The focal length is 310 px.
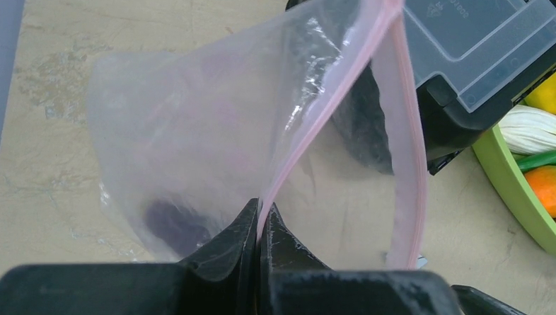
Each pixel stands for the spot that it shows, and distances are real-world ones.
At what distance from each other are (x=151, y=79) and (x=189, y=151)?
116 mm

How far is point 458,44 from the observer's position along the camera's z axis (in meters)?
0.207

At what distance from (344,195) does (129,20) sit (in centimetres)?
37.3

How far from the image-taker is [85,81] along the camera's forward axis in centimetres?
40.1

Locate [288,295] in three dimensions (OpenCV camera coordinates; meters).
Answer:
(0.001, 0.014, 0.031)

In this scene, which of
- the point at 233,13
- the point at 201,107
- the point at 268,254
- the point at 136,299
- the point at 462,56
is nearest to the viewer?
the point at 136,299

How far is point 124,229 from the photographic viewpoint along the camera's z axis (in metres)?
0.381

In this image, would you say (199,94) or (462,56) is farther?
(199,94)

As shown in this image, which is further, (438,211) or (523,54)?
(438,211)

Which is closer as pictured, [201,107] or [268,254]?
[268,254]

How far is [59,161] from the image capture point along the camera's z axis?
0.387 m

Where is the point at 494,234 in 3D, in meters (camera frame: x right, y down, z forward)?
(0.286, 0.102, 0.400)

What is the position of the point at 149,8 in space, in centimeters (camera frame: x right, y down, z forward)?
(-17.9, -20.7, 41.9)

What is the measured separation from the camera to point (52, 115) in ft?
1.291

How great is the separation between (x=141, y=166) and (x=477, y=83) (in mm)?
365

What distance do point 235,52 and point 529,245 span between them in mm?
464

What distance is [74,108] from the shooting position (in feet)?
1.299

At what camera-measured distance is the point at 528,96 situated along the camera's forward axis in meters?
0.398

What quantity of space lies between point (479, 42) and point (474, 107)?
0.154 feet

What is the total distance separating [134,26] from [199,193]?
25.0 cm

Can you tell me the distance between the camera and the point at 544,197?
359 millimetres

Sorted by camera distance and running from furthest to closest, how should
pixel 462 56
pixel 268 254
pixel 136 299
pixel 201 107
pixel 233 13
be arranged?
pixel 233 13, pixel 201 107, pixel 462 56, pixel 268 254, pixel 136 299

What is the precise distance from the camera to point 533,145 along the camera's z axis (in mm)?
382
